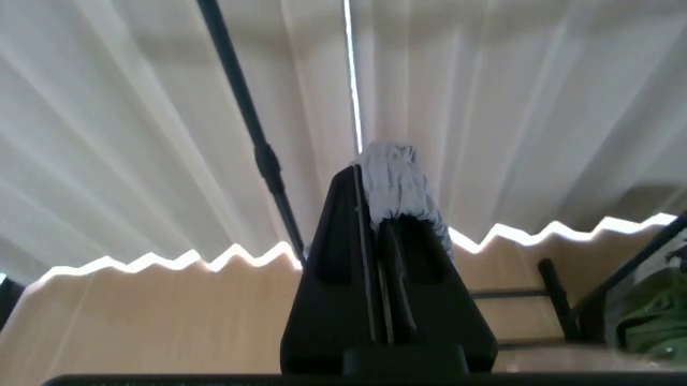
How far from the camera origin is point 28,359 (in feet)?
3.971

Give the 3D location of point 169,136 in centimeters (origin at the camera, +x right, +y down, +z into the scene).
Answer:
(-39.2, -13.1, 80.5)

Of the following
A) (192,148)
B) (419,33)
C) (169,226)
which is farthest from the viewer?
(169,226)

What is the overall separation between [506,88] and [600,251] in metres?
0.820

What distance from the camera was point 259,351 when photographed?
1135 millimetres

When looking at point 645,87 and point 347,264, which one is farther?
point 645,87

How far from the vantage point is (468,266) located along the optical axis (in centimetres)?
119.3

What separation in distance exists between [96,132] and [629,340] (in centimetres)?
119.3

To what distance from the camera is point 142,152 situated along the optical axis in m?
0.844

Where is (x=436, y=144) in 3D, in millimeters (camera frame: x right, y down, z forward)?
(234, -118, 841)

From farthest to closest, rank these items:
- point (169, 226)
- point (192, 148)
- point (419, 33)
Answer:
point (169, 226) → point (192, 148) → point (419, 33)

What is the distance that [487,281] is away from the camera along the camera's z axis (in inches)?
45.41

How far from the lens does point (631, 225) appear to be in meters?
1.180

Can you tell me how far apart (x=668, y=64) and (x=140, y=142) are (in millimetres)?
1134

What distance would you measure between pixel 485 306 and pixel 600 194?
487 millimetres

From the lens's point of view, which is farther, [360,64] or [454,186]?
[454,186]

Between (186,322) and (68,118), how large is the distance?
2.567 ft

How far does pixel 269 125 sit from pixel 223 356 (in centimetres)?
80.9

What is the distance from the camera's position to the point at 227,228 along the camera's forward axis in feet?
3.814

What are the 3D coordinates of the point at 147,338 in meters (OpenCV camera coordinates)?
(-0.666, 0.506, 1.206)

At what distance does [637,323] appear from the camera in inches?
26.36

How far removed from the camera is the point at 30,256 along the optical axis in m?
1.206
